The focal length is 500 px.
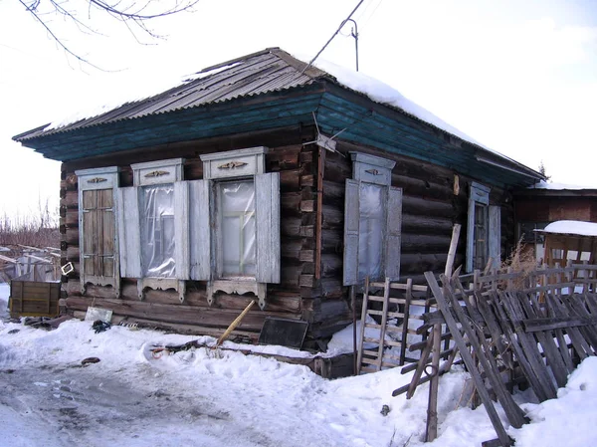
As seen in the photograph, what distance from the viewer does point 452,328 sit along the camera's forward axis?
402 centimetres

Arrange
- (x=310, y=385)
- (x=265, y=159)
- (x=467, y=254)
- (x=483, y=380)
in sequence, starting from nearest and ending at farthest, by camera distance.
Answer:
(x=483, y=380), (x=310, y=385), (x=265, y=159), (x=467, y=254)

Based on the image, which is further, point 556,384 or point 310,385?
point 310,385

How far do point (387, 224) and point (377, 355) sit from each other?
2.35 metres

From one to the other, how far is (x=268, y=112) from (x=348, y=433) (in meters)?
3.96

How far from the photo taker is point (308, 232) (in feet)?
20.9

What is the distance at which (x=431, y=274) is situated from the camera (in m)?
4.04

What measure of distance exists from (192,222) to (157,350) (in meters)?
1.86

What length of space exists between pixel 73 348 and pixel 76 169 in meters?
3.37

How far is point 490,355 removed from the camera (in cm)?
411

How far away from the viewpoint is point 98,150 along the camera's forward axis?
8.64 m

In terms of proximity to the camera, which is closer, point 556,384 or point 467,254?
point 556,384

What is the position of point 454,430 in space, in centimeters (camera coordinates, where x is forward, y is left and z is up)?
(398, -124, -165)

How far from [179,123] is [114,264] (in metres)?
2.78

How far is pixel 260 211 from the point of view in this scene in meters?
6.62

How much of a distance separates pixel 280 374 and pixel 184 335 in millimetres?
2344

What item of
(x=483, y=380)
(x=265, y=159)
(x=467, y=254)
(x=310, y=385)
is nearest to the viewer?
(x=483, y=380)

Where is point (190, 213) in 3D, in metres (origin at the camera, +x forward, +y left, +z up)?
(7.33, 1.58, 0.15)

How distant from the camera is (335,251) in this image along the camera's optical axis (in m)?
6.73

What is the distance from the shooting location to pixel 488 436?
12.6ft

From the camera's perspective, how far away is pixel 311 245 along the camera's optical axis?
637 cm

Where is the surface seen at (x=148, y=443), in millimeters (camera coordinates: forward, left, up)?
(3994, 1198, -1759)

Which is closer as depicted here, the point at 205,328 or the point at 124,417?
the point at 124,417
